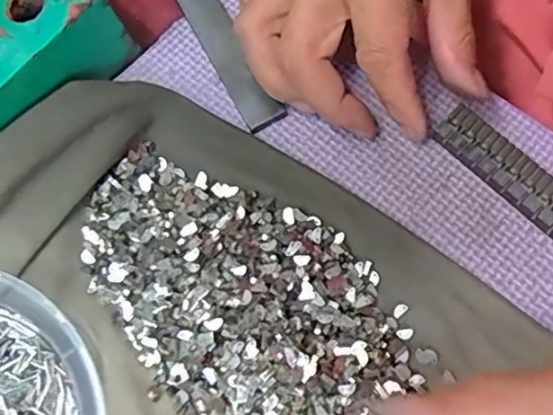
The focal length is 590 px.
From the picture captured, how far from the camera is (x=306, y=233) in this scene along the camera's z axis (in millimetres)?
243

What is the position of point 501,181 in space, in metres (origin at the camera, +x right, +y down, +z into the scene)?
(0.094, -0.011, 0.240)

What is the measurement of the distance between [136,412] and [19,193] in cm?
9.8

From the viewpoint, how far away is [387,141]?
0.258 m

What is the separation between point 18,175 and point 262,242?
100mm

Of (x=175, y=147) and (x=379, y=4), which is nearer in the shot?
(x=379, y=4)

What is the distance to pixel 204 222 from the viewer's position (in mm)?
243

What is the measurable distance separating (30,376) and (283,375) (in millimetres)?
93

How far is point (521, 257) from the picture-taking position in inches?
9.50

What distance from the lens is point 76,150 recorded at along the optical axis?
0.248 m

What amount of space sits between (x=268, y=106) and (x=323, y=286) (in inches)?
3.28

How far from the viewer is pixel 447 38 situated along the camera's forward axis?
0.783ft

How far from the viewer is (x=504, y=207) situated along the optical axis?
24.6 centimetres

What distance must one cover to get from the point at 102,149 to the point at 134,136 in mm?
15

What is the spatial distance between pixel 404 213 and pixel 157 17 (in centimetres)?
15.8

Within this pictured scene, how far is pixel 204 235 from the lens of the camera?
237mm

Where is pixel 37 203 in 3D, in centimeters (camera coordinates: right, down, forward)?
(-9.7, -0.2, 24.7)

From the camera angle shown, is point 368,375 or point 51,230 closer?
point 368,375

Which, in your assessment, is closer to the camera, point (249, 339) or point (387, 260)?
point (249, 339)

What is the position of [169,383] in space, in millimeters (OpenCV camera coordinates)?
(-40, 67, 235)

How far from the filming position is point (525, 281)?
0.239 metres
